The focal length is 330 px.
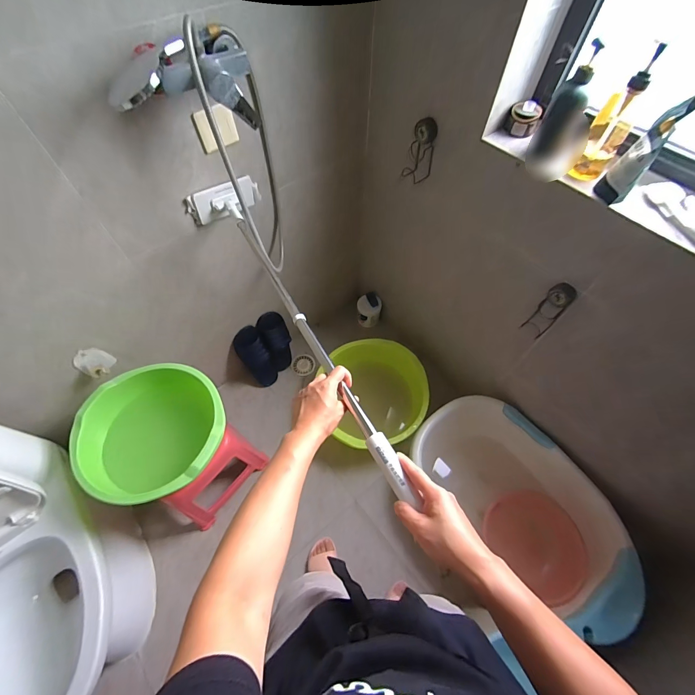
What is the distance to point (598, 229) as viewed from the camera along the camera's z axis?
725 millimetres

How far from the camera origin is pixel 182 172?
0.79 meters

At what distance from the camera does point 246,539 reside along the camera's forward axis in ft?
1.06

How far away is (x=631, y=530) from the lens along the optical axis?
3.593 ft

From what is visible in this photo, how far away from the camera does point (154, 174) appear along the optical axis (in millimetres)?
756

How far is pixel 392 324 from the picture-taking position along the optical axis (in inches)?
62.94

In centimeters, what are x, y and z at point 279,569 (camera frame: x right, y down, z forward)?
(-6.9, 22.3, 33.5)

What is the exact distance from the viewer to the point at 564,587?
1032 mm

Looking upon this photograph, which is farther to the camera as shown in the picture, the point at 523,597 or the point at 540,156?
the point at 540,156

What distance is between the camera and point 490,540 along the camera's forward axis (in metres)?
1.10

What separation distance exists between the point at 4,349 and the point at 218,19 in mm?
856

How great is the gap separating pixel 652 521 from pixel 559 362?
0.59m

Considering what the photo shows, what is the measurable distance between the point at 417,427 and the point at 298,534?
59.3cm

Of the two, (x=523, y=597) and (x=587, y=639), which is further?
(x=587, y=639)

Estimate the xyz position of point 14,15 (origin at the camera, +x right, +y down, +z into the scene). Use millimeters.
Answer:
(-489, -488, 492)

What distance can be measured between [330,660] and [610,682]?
0.805 feet

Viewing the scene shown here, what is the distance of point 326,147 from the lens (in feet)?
3.37

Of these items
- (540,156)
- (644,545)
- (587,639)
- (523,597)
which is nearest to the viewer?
(523,597)

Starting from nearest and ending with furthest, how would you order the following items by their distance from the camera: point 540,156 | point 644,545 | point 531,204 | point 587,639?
point 540,156, point 531,204, point 587,639, point 644,545

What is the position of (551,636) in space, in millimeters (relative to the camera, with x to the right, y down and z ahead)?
(189, 268, 311)

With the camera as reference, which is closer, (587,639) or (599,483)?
(587,639)

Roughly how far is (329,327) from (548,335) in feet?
3.15

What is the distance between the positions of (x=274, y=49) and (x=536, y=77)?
1.921ft
